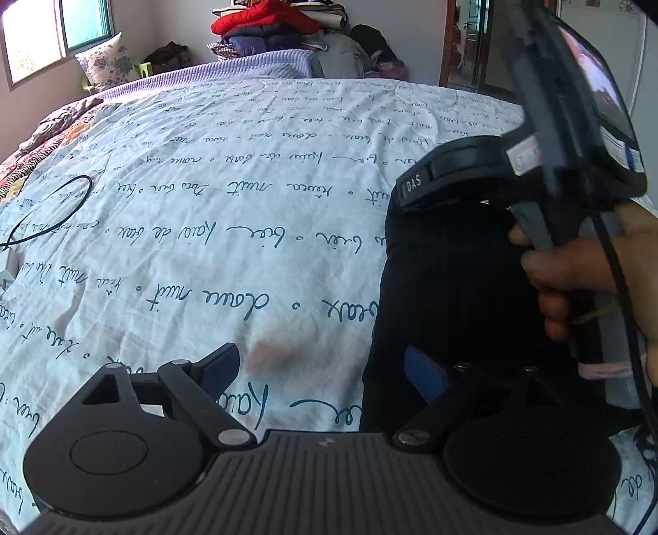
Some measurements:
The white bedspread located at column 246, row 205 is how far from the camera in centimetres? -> 25.9cm.
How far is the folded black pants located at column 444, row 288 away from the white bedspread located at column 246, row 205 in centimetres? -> 18.0cm.
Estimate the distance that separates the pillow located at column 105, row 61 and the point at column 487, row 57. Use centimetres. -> 412.6cm.
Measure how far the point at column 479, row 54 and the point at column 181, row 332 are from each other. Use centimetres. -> 444.2cm.
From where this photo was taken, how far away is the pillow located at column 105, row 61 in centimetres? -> 138.0cm.
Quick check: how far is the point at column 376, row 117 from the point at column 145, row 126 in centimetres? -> 42.1cm.
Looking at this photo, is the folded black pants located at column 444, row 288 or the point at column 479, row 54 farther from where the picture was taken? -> The point at column 479, row 54.
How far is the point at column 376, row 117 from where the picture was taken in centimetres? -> 41.4cm.
